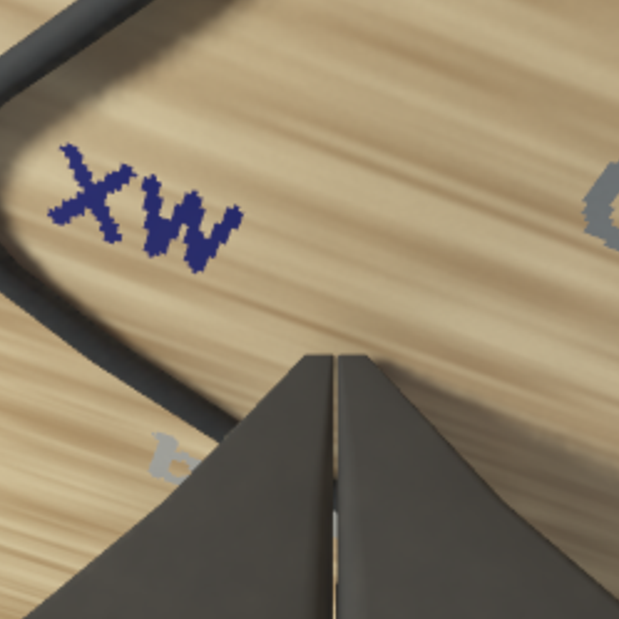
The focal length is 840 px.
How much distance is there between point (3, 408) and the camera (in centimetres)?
11.2

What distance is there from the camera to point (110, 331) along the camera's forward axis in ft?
0.320

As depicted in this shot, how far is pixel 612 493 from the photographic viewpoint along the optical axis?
10.3cm

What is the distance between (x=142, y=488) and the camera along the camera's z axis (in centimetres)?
11.9

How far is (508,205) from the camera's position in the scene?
0.248 feet

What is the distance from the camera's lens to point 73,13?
66mm

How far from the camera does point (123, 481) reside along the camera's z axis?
119 millimetres

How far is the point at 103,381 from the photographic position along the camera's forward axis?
0.104 meters

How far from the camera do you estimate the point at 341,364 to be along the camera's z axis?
0.293 feet
